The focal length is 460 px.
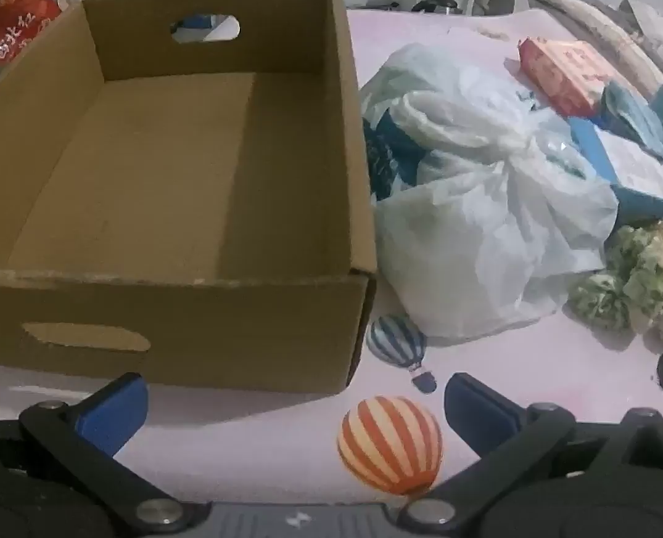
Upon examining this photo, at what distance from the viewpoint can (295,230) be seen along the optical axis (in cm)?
34.5

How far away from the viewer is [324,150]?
40.1 cm

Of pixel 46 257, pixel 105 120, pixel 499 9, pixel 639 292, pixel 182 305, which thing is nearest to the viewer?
pixel 182 305

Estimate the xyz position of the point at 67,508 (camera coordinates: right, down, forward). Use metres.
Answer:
(-0.038, 0.035, 0.053)

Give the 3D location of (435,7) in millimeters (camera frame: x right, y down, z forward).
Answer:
(395, -950, 1460)

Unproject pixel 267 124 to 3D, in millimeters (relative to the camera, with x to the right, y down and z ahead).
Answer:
(-60, -138, 422)

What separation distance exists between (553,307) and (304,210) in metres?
0.206

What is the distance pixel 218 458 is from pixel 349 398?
0.284ft

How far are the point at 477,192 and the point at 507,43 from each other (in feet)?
1.614

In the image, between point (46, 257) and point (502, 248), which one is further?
point (46, 257)

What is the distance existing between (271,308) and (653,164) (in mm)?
375

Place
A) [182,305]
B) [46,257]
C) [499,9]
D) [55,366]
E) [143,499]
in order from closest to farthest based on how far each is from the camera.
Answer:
[143,499] < [182,305] < [55,366] < [46,257] < [499,9]

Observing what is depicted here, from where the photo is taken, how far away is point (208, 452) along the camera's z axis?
0.246 meters

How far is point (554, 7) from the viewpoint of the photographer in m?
0.686

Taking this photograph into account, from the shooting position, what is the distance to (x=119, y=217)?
348mm

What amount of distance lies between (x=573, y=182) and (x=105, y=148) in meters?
0.406

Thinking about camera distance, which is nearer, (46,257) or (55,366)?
(55,366)

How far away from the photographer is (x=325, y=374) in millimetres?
253

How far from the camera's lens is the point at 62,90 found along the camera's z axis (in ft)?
1.273

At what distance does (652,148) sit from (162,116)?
484 millimetres

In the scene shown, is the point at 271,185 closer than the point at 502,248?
No

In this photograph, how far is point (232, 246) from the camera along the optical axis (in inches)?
13.16

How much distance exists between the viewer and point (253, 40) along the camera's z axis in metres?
0.454
